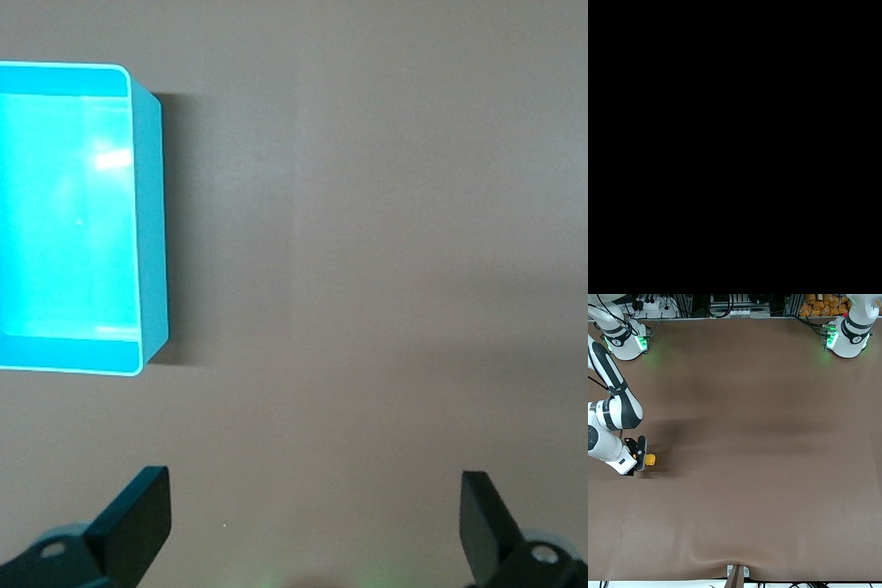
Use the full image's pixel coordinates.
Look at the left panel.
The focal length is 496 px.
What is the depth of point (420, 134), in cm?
58.0
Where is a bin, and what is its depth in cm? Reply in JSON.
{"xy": [150, 230], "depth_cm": 57.2}
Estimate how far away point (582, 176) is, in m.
0.584
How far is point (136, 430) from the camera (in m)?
0.667
